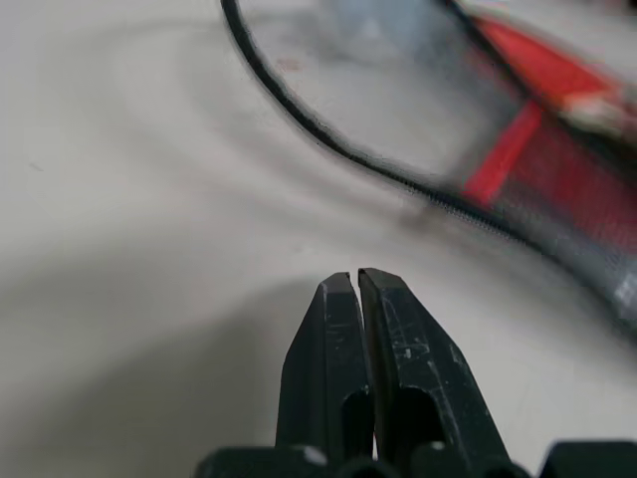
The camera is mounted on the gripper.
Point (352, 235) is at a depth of 15 centimeters.
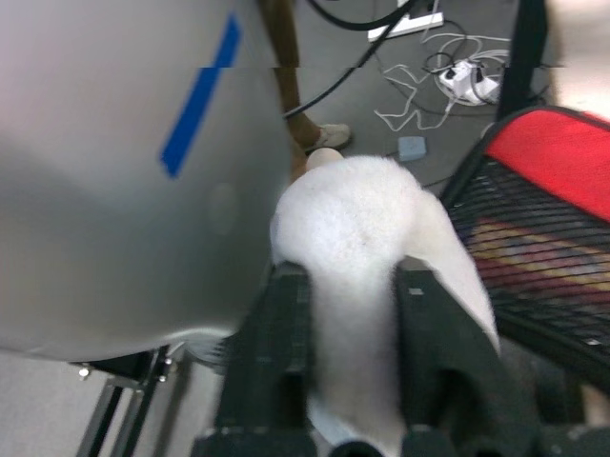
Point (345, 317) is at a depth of 8 centimeters.
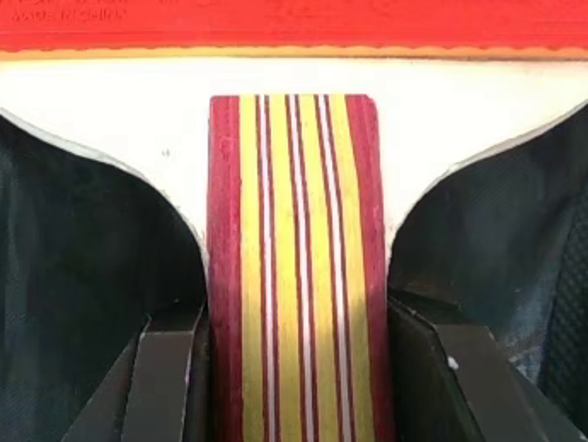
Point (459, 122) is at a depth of 11 centimeters.
